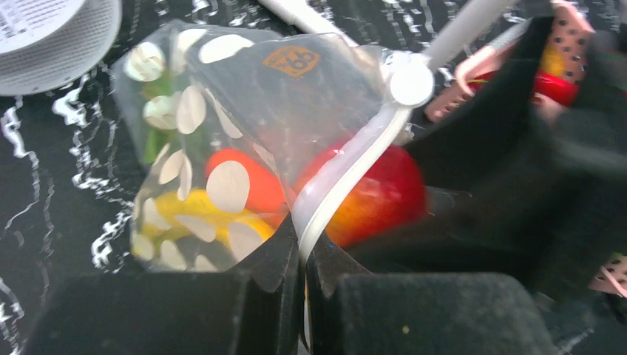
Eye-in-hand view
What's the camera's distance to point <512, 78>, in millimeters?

150 mm

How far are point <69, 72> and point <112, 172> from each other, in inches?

4.5 in

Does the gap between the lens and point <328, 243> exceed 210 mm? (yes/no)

no

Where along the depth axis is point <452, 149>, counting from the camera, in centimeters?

18.2 cm

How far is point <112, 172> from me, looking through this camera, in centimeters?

31.9 cm

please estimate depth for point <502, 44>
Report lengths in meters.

0.342 m

